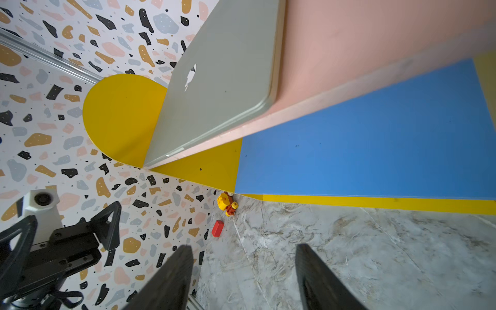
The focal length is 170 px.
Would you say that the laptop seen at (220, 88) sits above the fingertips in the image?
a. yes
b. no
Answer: a. yes
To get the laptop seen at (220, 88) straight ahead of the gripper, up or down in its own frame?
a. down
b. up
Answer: b. up
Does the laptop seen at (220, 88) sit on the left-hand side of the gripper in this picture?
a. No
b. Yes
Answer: b. Yes
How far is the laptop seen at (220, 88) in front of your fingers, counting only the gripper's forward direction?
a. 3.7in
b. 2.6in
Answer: a. 3.7in
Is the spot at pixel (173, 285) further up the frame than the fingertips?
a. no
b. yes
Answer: a. no
